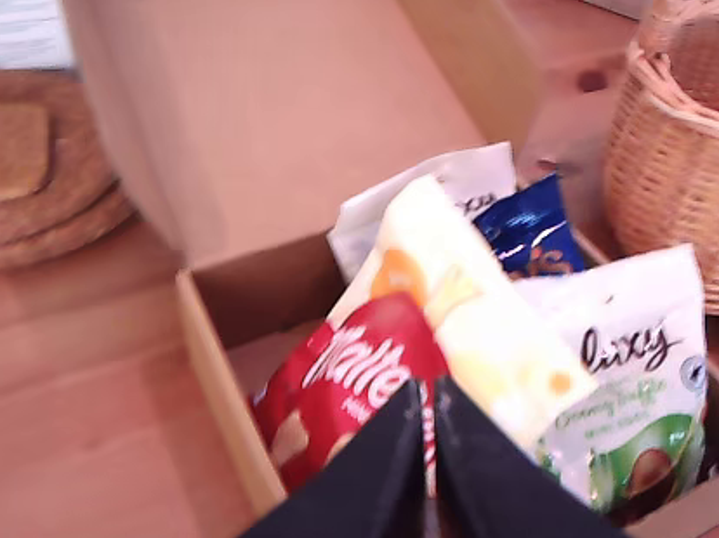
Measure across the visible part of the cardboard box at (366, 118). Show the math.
Real size ≈ 22.7 cm
Edge pixels: (141, 208), (527, 54)
Size in pixels = sqrt((527 - 141)^2 + (208 - 54)^2) = 416 px
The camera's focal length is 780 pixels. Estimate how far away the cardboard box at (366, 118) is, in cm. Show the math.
Depth = focal length * real size / size in pixels = 780 * 22.7 / 416 = 42.6 cm
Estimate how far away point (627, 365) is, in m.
0.324
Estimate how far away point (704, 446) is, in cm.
36.1
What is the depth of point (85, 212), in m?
0.454
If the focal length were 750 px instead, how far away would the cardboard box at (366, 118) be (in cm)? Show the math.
Depth = focal length * real size / size in pixels = 750 * 22.7 / 416 = 40.9 cm
